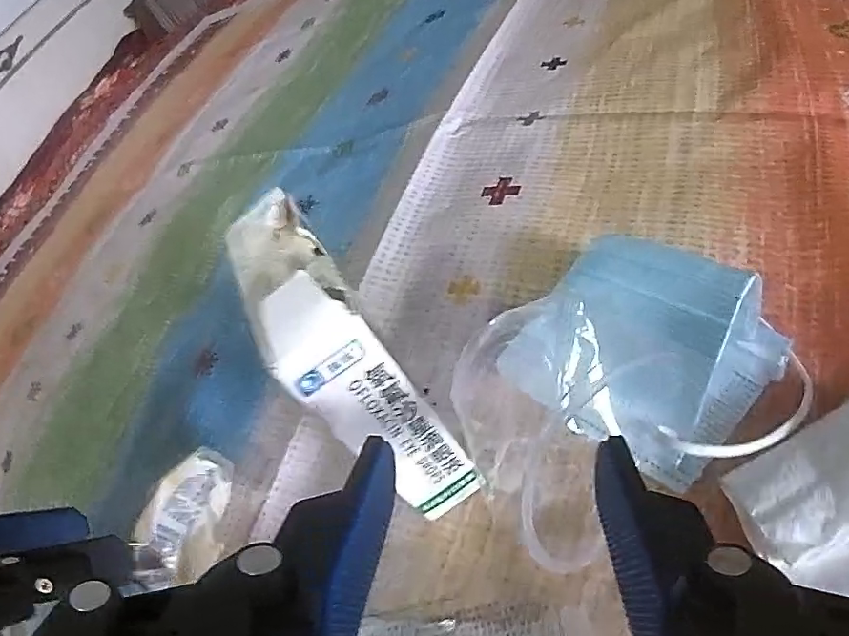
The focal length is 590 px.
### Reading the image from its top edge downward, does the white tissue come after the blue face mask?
yes

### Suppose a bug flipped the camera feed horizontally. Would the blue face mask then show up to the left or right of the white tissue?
right

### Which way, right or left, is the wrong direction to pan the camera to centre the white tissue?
left

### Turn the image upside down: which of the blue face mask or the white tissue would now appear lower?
the blue face mask

